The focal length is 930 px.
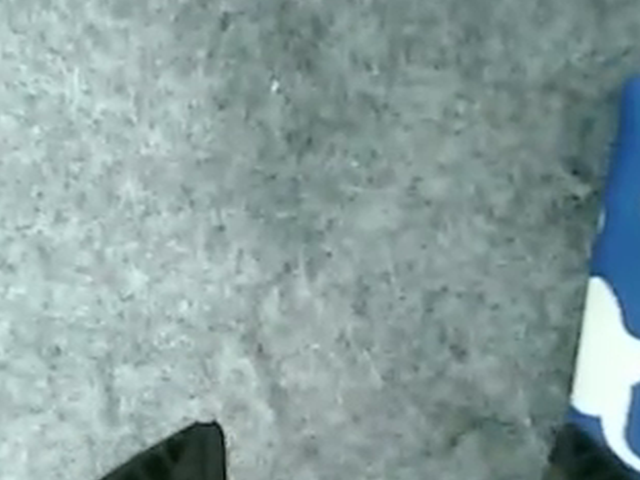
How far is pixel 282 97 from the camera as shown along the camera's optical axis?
12.9cm

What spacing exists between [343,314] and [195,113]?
0.039m

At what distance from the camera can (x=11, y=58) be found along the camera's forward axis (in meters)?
0.122

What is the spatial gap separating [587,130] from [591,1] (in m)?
0.018

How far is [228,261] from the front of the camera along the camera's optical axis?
0.139 metres

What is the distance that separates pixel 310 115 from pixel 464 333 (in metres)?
0.043

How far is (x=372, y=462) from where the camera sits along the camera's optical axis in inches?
6.20

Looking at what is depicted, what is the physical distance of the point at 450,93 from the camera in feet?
0.428

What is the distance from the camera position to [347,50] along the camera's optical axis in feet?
0.416

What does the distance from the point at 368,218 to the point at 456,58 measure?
26 millimetres

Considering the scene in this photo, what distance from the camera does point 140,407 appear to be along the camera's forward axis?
149 millimetres

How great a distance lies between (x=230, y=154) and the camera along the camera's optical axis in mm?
132

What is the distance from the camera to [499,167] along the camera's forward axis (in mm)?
136

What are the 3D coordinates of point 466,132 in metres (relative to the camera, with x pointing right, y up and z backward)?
(0.020, 0.015, -0.133)

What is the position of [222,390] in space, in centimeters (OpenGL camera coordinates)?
(-1.6, -2.4, -14.9)

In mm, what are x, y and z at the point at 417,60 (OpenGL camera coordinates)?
(13, 24, -128)

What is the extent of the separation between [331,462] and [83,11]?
0.083 meters
